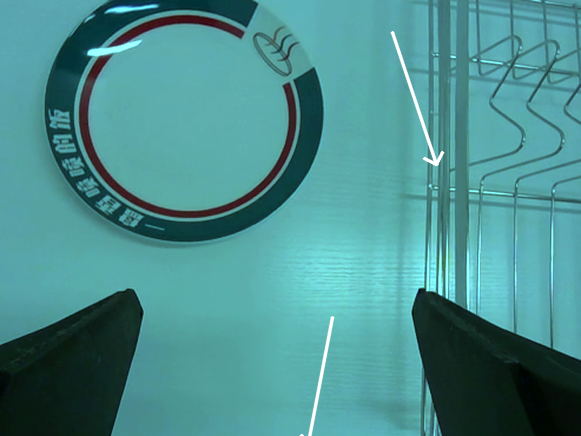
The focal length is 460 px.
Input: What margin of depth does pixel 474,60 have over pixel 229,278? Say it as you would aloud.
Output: Two inches
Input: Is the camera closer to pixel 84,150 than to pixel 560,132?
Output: Yes
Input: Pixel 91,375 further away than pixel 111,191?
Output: No
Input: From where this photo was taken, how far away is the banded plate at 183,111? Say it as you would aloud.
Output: Fourteen inches
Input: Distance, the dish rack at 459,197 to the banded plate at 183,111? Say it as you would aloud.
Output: Nine inches
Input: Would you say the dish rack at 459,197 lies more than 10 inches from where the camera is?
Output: Yes
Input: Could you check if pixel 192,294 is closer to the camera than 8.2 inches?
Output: No
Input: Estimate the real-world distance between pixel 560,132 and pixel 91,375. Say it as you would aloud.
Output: Sixteen inches
